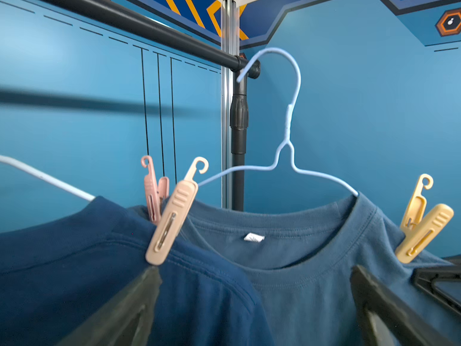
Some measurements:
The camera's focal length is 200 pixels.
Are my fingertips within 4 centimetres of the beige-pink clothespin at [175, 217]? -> No.
